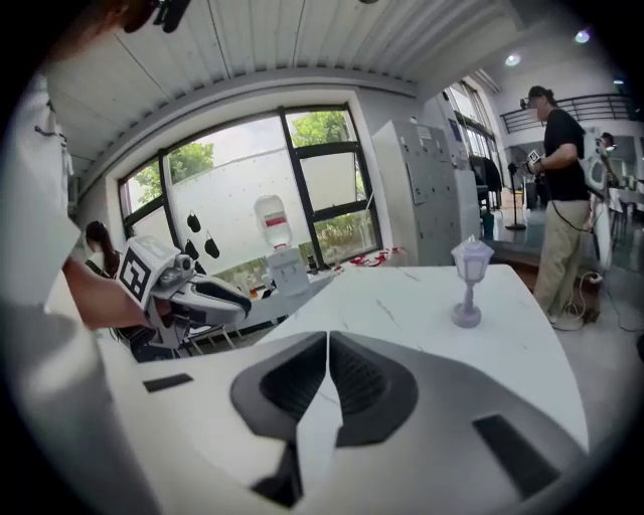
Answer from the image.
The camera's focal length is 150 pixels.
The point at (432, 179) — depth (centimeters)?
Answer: about 140cm
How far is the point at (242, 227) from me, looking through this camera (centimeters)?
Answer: about 171cm
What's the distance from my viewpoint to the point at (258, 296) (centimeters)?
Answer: about 163cm
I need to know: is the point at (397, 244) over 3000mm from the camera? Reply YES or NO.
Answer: NO
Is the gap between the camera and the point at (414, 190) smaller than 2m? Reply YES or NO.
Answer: YES
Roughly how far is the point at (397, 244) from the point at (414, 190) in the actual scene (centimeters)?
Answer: about 71cm
